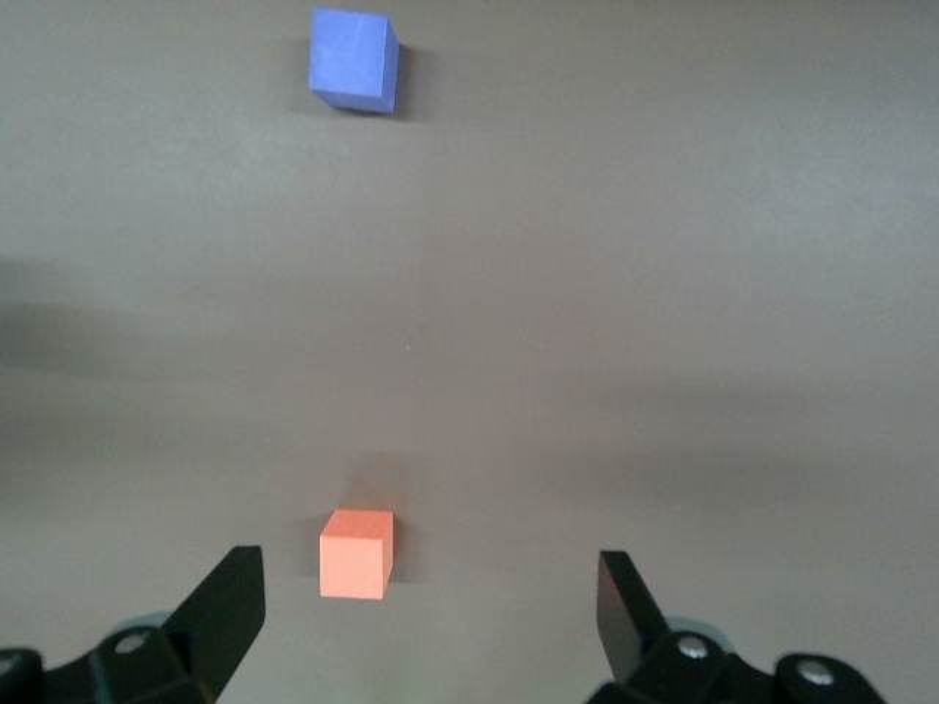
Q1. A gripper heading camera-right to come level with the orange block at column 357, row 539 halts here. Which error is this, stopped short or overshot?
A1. Overshot

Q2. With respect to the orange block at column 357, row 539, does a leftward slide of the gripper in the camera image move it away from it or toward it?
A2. Toward it

